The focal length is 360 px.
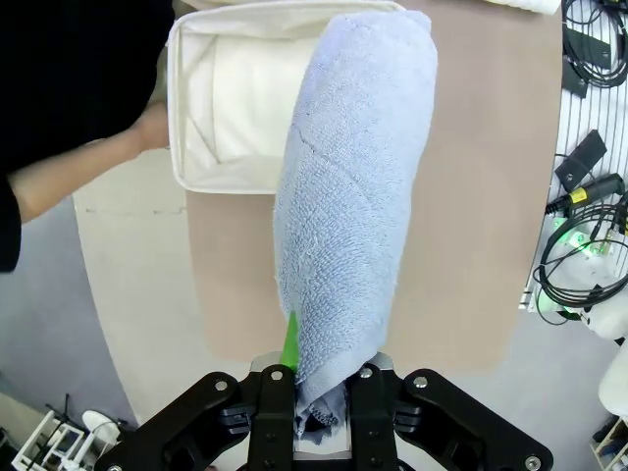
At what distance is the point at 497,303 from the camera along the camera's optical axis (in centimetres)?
58.3

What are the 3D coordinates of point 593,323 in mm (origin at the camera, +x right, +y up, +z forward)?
(526, -157, 506)

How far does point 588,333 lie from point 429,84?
7.032 feet

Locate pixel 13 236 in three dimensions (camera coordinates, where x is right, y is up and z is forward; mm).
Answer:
(-354, 3, 313)

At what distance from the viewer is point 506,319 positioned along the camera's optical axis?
59.4cm

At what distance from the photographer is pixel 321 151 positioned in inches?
5.92

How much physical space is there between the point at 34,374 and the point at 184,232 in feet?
7.120

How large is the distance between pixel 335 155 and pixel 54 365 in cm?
290.2

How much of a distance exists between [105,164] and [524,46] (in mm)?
662

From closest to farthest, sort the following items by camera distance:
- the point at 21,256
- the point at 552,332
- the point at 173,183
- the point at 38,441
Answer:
the point at 173,183 < the point at 552,332 < the point at 21,256 < the point at 38,441

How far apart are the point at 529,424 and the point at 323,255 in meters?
2.578

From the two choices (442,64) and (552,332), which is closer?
(442,64)

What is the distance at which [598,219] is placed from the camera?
0.600 metres

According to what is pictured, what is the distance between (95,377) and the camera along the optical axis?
202.4 centimetres

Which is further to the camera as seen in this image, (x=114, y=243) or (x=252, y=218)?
(x=114, y=243)

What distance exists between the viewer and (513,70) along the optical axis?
43.6 cm

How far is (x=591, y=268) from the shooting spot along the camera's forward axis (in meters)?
0.562

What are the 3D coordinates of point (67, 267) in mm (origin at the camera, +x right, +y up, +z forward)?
(-1414, -160, 1706)

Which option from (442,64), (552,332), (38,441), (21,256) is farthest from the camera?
(38,441)

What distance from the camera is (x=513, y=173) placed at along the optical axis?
1.628ft

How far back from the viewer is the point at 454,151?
49.3 cm

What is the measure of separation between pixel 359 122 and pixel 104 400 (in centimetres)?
278.3

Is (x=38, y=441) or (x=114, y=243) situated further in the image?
(x=38, y=441)
